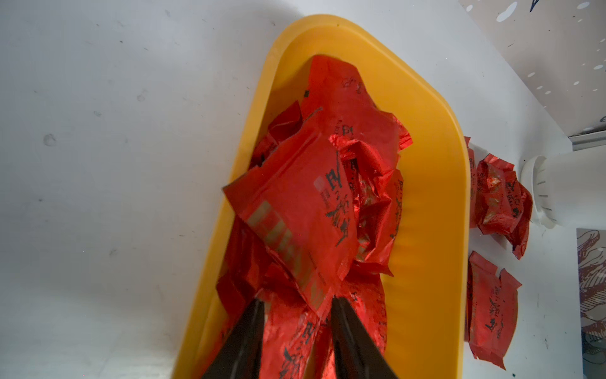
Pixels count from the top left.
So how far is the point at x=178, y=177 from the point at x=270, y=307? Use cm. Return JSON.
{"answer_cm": 8.8}
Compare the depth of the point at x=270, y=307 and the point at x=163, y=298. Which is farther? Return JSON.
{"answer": "point at x=163, y=298"}
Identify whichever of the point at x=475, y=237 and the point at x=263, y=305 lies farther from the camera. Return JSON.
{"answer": "point at x=475, y=237"}
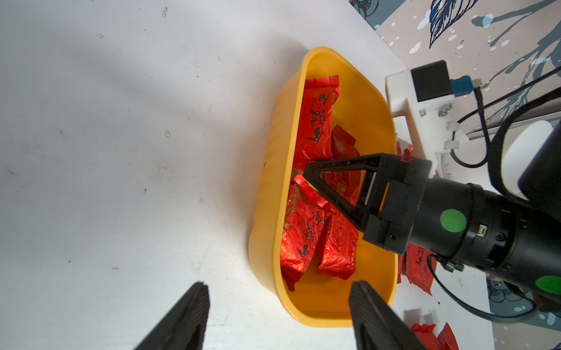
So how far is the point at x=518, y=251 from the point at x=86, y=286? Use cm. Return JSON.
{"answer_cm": 26.8}
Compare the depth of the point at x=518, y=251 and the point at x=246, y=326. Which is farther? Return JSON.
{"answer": "point at x=246, y=326"}
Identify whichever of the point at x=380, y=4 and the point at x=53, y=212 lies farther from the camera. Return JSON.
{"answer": "point at x=380, y=4"}
